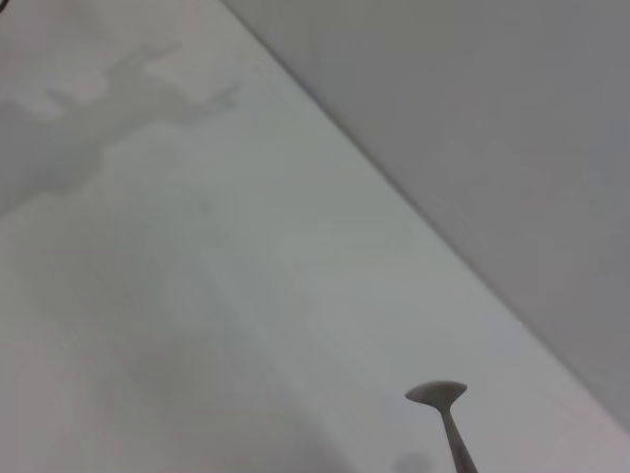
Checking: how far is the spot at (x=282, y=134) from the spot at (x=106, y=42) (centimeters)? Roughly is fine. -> 18 cm
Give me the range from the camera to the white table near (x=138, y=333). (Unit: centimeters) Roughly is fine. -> 41 cm
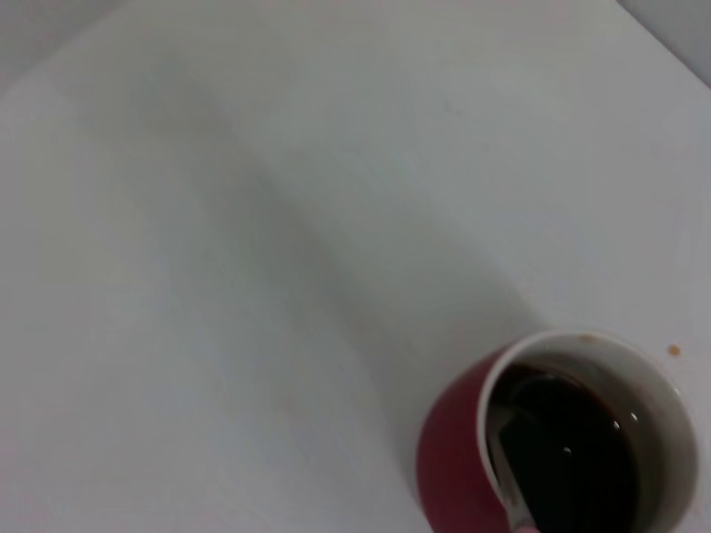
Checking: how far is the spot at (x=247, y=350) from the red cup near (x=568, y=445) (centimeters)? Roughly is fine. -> 15 cm
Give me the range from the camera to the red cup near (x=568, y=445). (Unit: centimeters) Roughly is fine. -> 29 cm
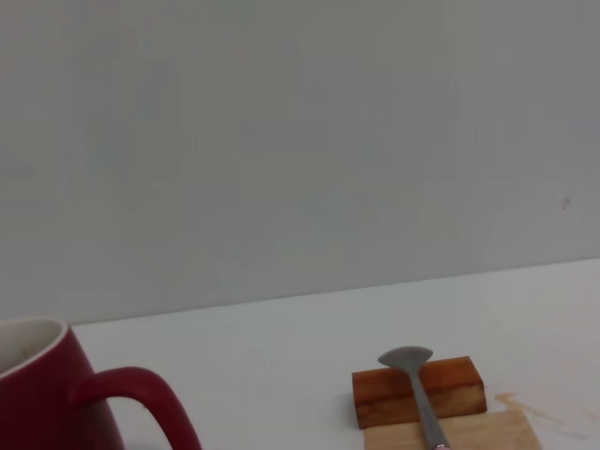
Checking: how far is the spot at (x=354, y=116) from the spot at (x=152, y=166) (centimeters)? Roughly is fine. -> 16 cm
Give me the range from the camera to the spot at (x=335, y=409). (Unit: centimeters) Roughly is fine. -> 29 cm
